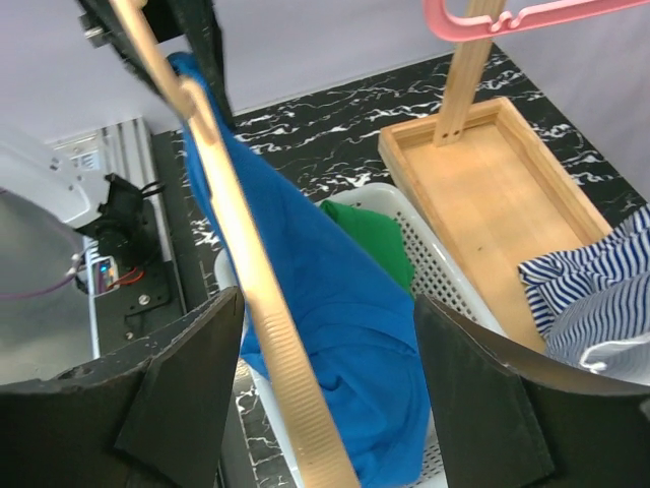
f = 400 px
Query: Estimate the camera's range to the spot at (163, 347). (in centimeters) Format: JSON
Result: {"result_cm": 9.1}
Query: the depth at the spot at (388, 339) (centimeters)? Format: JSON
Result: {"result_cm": 42.4}
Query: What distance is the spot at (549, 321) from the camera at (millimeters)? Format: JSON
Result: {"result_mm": 520}
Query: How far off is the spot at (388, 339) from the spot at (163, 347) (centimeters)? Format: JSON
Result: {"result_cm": 35.6}
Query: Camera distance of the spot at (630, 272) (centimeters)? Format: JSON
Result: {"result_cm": 38.6}
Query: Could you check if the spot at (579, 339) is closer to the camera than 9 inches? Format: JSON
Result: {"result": false}
